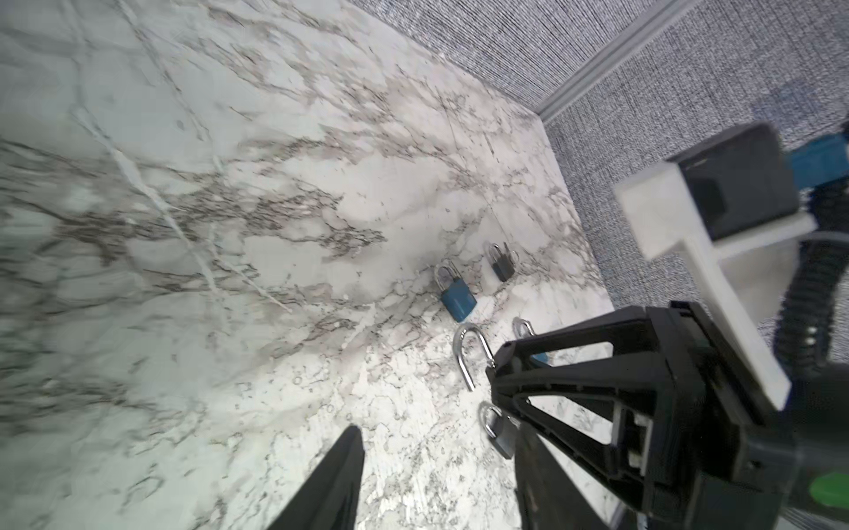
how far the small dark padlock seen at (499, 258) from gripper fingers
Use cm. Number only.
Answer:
33.6
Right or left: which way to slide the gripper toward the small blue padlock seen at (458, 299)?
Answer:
right
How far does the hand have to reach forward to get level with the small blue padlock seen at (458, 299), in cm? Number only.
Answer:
21.4
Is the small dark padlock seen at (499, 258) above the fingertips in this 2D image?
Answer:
yes
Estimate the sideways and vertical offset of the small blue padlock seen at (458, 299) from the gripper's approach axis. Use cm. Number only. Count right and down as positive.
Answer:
2.7, 8.2
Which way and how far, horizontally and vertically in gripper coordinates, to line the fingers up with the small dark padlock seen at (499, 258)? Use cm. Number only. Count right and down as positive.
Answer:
9.2, 8.1
